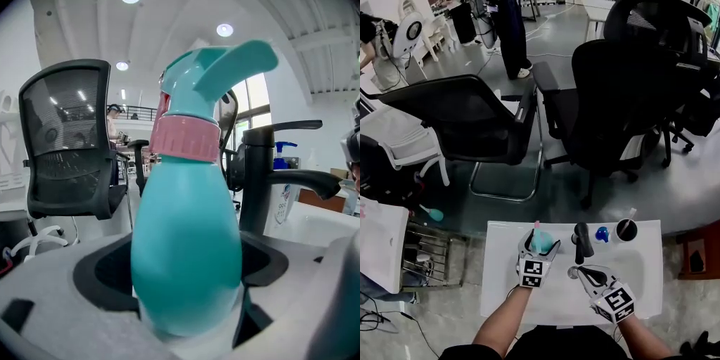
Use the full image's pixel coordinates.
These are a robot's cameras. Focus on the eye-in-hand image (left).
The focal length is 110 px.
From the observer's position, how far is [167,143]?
68mm

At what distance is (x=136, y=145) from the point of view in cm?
55.1

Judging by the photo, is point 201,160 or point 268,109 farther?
point 268,109

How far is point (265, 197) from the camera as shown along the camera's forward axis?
0.120m

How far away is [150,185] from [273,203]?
0.181 meters

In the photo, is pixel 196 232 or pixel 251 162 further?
pixel 251 162

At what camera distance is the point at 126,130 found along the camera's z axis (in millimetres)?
4546

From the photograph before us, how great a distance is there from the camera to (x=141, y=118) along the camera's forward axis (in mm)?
4815

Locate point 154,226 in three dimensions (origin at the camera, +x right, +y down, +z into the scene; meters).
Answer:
(-0.016, 0.028, 0.061)

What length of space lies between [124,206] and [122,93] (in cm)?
585.3

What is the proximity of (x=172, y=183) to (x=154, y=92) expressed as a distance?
6308mm

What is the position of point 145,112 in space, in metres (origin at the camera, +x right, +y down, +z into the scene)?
(-1.816, -3.473, 4.853)

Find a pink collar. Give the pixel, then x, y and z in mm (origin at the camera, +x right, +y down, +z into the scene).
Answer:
[185, 137], at (3, -26, 64)

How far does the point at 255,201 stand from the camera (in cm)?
12.4

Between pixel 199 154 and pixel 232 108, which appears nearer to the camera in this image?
pixel 199 154

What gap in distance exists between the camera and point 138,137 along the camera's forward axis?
4.845m

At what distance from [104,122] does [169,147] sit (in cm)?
42.3

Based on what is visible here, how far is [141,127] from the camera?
15.922 ft
